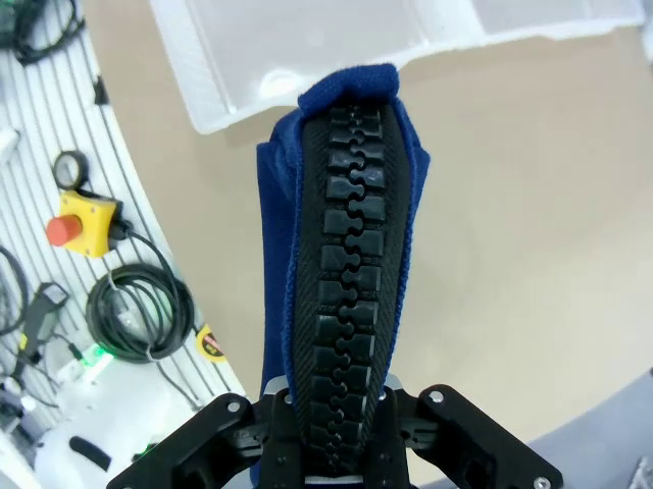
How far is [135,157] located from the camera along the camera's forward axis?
0.311 meters

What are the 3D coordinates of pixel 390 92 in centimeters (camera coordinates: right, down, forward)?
(1.5, -3.8, 8.1)

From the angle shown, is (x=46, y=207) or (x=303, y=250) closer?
(x=303, y=250)

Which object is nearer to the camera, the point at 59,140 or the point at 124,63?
the point at 124,63

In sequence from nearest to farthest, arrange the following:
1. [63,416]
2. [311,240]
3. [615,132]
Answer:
[311,240]
[615,132]
[63,416]

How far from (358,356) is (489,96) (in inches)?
12.31

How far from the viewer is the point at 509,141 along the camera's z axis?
313 mm

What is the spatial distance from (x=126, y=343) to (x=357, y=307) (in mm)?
517

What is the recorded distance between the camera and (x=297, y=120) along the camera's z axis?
0.281 ft

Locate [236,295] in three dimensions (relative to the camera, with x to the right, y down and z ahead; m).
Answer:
(-0.088, 0.042, 0.350)

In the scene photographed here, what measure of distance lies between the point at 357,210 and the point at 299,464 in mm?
60

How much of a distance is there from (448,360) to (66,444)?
45.2 cm

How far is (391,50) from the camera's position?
0.288m

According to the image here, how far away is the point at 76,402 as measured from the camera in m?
0.382

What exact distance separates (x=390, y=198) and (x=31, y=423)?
90.7 centimetres

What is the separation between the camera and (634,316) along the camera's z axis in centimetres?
37.3

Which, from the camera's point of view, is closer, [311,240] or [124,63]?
[311,240]

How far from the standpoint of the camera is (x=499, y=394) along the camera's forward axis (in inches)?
15.46

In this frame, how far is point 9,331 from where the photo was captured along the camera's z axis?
497 millimetres

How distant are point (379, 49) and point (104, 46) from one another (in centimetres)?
26.5

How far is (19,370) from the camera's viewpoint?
0.515 meters

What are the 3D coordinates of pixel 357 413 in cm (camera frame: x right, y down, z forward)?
(0.7, 3.7, 8.1)

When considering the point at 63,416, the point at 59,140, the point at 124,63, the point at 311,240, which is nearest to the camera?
the point at 311,240
